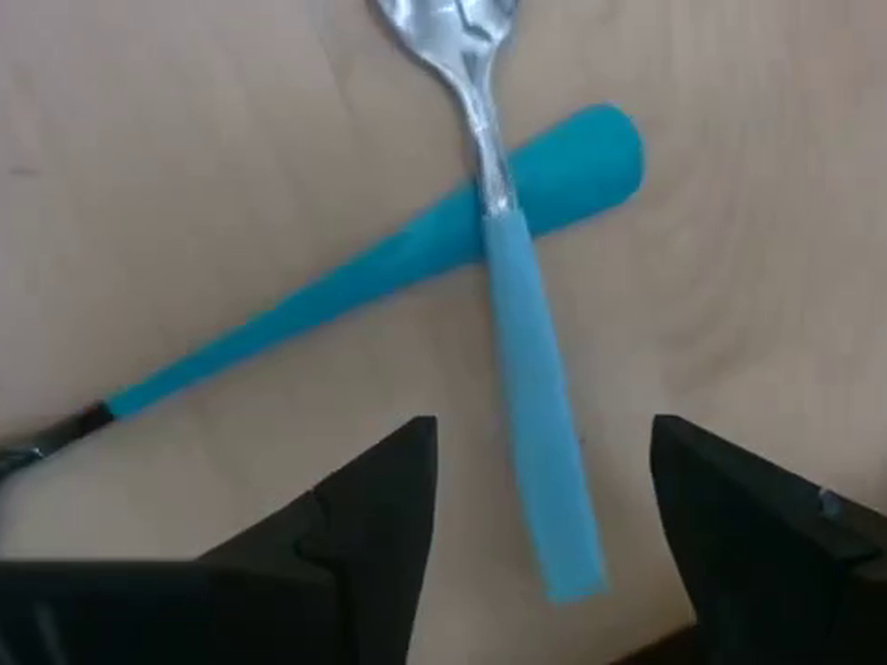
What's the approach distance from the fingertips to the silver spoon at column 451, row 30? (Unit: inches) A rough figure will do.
1 inch

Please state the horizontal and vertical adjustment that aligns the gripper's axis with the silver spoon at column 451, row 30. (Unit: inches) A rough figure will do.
left: 1 inch, up: 3 inches

